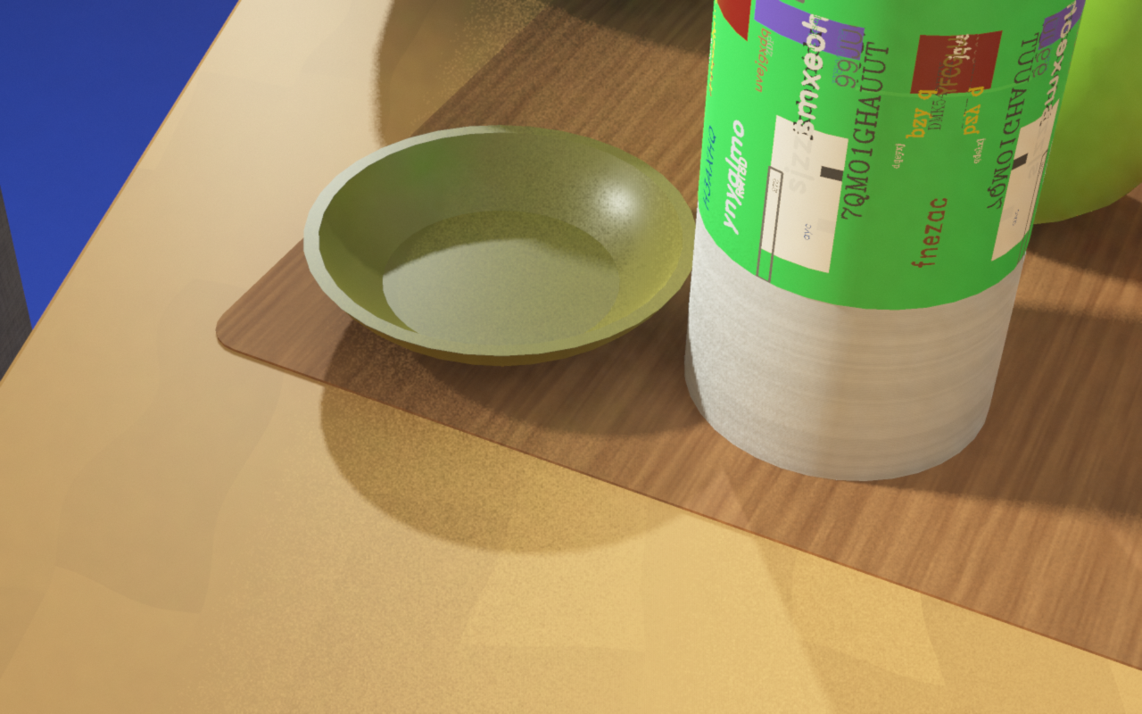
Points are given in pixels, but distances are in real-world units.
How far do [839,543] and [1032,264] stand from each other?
99 millimetres

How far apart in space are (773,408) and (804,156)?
0.177 ft

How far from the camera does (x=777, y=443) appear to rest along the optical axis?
320 mm

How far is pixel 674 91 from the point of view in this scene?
425mm

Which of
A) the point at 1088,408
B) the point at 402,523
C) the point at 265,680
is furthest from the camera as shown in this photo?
the point at 1088,408

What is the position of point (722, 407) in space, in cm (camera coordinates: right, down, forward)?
(2.8, 0.9, 32.6)

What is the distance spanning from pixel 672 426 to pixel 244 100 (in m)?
0.151

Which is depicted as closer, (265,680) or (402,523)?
(265,680)

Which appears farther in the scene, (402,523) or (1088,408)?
(1088,408)

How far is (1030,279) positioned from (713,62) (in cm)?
11.0

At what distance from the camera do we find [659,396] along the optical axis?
1.108ft

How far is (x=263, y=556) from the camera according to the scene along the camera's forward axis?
0.303 meters

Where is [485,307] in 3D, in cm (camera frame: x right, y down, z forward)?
(-1.7, -1.0, 35.1)

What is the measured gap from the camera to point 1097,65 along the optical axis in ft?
1.119

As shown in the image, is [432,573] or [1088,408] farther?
[1088,408]

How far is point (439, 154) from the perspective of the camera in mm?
377

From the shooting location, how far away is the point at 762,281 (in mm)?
301

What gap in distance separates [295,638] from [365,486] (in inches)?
1.47

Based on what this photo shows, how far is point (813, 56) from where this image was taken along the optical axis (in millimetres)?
270

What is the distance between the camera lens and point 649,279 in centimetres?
35.2

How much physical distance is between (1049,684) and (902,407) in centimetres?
5.5

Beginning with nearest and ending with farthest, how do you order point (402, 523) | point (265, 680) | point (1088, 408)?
point (265, 680) < point (402, 523) < point (1088, 408)

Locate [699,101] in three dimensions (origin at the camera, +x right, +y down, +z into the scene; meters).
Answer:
(0.031, -0.062, 0.422)
